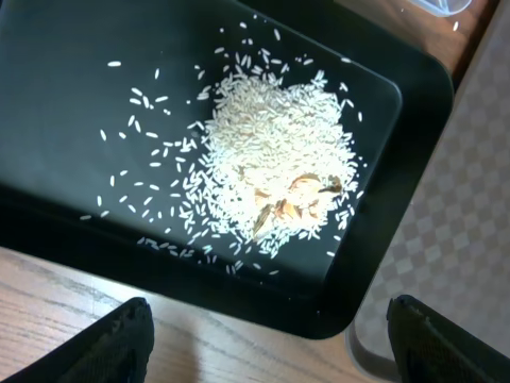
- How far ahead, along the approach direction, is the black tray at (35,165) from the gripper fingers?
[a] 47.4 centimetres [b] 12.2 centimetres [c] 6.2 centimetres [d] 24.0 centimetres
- [b] 12.2 centimetres
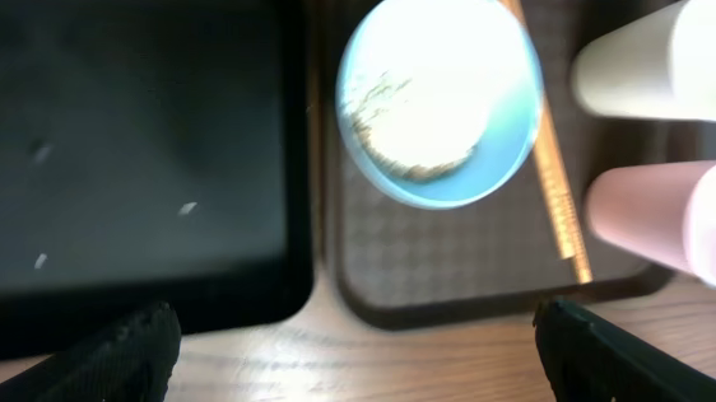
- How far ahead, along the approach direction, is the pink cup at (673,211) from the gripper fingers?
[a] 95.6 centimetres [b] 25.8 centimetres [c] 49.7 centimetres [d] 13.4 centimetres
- [d] 13.4 centimetres
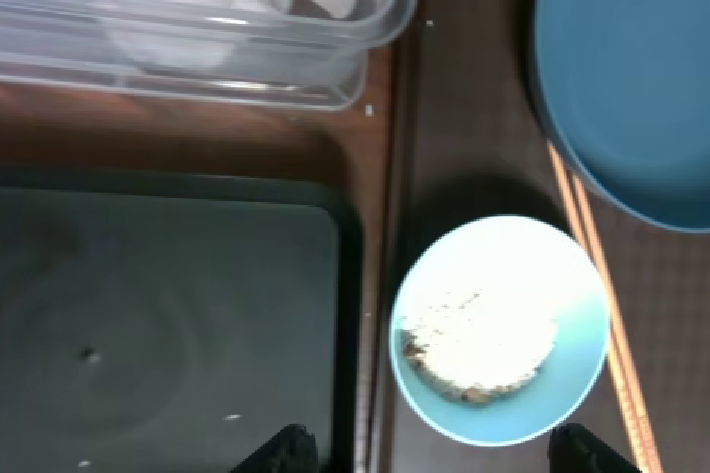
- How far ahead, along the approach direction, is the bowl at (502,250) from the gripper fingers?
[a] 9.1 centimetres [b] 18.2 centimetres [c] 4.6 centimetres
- [b] 18.2 centimetres
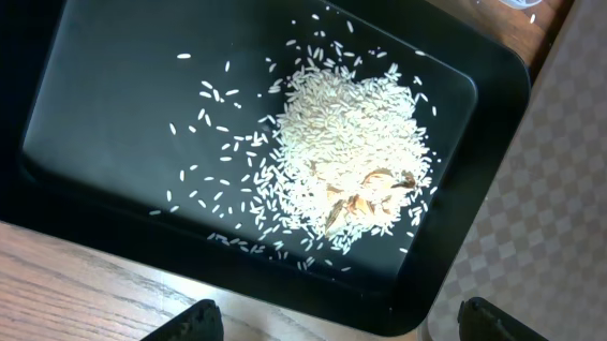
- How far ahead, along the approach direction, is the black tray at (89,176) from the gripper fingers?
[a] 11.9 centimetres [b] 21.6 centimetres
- [a] 11.9 centimetres
